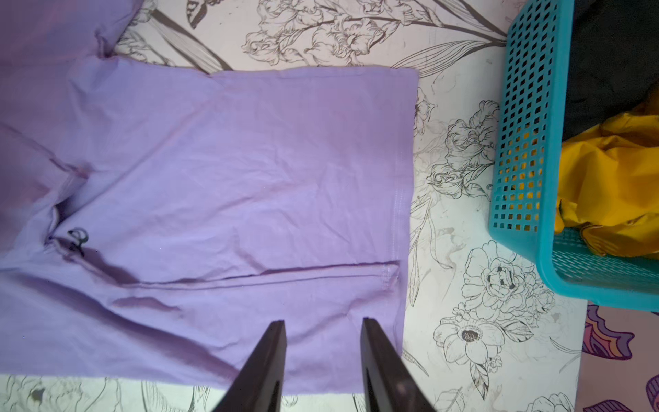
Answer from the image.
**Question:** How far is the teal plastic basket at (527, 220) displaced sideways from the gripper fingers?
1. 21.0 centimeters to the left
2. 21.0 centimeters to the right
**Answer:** 2

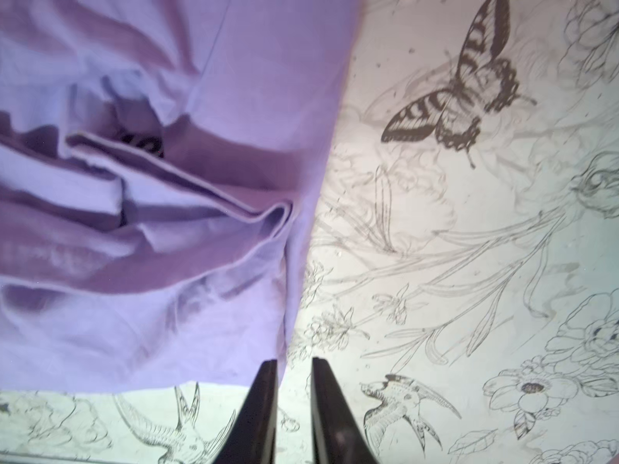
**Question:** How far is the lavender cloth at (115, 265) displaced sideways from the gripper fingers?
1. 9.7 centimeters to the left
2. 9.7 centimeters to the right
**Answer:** 1

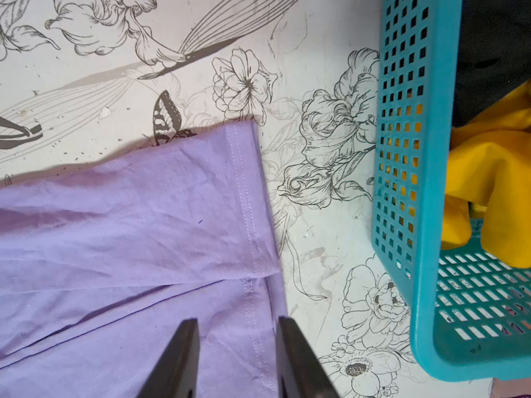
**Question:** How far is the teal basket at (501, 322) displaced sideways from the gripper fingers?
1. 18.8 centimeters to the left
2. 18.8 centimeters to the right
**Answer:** 2

